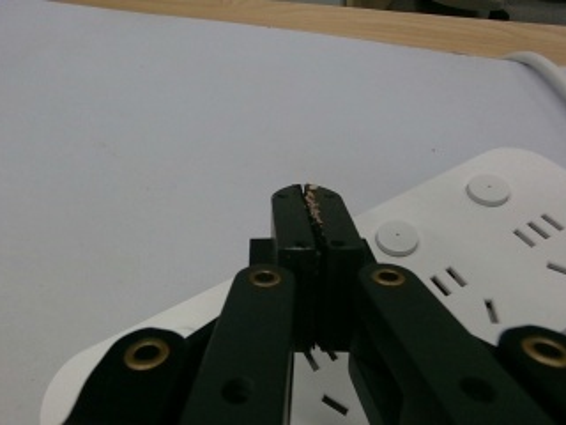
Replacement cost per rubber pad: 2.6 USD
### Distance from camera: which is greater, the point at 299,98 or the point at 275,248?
point at 299,98

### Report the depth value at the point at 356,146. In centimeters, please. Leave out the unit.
23.1

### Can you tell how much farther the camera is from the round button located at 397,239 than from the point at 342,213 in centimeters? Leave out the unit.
4.7

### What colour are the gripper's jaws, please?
The gripper's jaws are black.

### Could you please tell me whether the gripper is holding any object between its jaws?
No, the jaws are closed together and aren't holding any distinct object.

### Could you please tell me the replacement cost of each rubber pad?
Each rubber pad costs 2.6 USD to replace.

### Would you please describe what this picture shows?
A black gripper with closed jaws is seen above a white power strip with round buttons and socket slots, resting on a pale surface with a wooden edge in the background.

